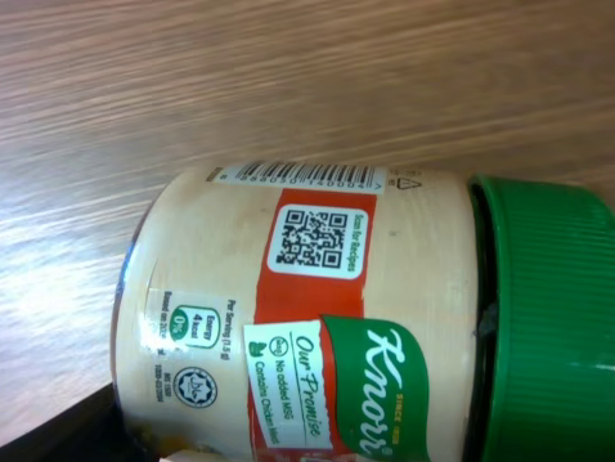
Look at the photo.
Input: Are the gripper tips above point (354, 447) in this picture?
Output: yes
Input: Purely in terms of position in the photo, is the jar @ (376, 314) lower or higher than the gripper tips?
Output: higher
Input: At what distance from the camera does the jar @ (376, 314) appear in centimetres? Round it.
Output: 6 cm
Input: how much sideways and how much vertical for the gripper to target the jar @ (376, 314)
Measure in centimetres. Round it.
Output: 0 cm to the right / 3 cm up
